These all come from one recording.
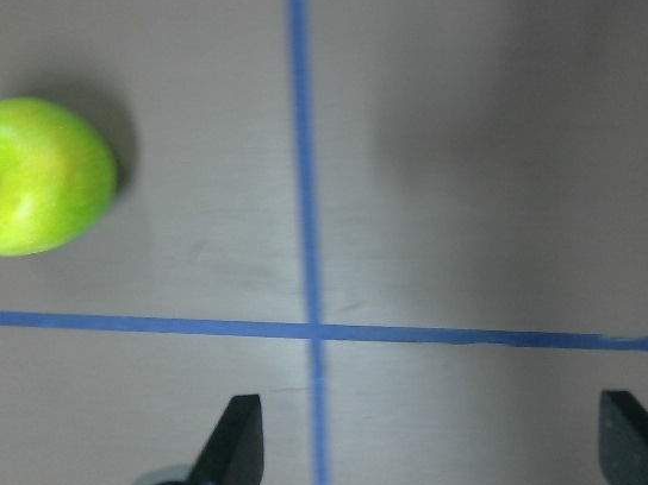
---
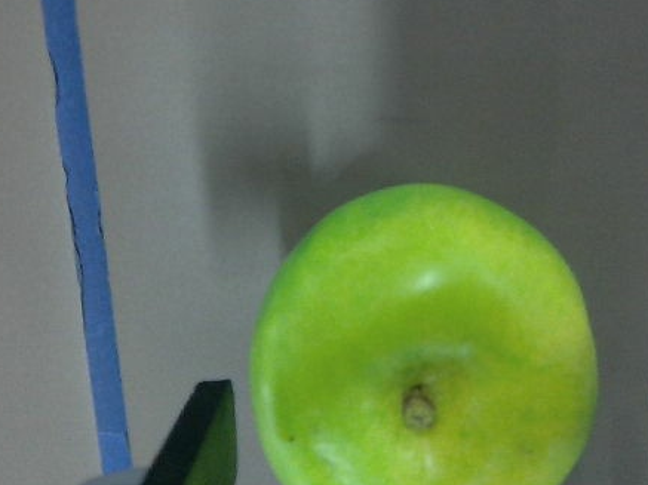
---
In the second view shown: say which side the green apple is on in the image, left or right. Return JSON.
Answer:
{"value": "right"}
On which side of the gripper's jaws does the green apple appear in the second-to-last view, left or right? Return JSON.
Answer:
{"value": "left"}
